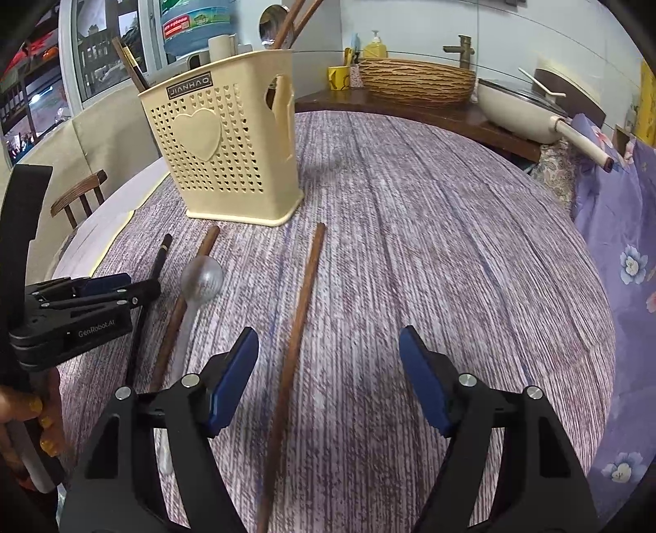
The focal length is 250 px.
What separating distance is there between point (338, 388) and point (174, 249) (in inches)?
7.93

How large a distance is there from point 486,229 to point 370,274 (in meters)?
0.134

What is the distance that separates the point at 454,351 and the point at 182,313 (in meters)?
0.192

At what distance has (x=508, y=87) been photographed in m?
0.387

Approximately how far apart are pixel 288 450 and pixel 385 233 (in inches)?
7.03

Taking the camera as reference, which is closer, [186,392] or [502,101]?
[186,392]

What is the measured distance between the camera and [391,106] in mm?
574

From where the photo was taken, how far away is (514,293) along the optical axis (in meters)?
0.160

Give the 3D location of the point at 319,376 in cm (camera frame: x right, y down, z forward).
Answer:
(-0.6, 6.4, 13.4)

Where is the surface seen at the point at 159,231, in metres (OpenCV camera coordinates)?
(-0.195, -0.038, 0.242)

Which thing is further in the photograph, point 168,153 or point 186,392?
point 168,153

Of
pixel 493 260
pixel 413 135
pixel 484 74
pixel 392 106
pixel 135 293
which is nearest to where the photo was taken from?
pixel 135 293

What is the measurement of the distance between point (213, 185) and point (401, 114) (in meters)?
0.555

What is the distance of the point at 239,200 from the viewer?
0.220 m

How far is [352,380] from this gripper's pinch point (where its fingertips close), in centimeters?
3.1

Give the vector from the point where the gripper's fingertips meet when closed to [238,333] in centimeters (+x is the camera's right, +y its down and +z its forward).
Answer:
(-6.1, 0.9, 2.6)

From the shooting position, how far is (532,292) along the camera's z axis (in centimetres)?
15.9

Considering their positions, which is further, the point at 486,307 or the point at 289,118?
the point at 289,118

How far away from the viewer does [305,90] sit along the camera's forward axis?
771 mm

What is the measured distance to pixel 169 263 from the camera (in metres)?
0.205

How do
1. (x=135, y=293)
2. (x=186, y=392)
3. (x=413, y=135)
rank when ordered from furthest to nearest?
(x=413, y=135) > (x=135, y=293) > (x=186, y=392)

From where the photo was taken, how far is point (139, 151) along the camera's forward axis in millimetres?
718

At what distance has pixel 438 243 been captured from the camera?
0.202 meters

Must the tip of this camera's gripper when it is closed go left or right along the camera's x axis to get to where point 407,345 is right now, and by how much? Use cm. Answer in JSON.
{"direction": "right", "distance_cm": 3.2}

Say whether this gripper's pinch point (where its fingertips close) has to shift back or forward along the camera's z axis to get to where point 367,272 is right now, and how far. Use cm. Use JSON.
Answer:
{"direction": "forward", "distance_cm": 5.6}

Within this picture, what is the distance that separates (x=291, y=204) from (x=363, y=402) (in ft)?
0.607

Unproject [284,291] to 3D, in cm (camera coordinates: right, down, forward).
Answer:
(-3.1, 1.9, 17.8)
